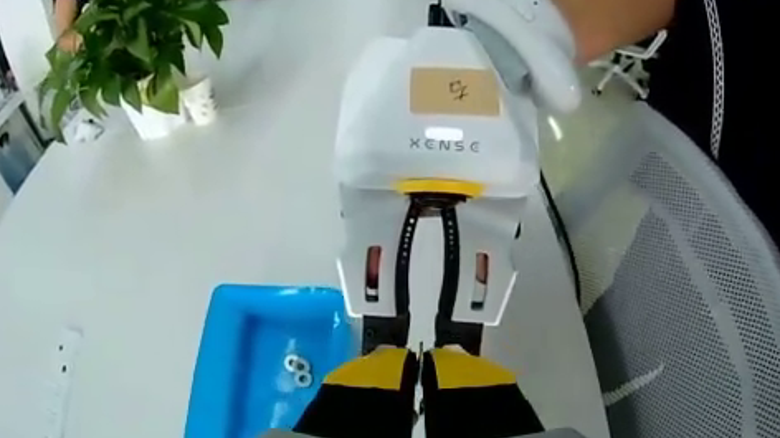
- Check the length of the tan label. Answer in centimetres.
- 2.5 centimeters
